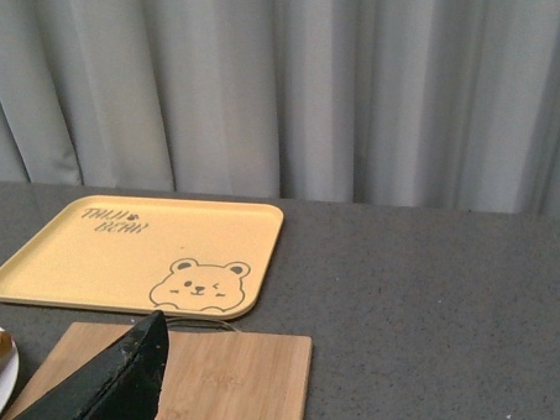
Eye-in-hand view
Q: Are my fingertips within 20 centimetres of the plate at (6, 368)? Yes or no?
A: no
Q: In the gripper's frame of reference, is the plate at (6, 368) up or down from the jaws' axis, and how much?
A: down 26.1 centimetres
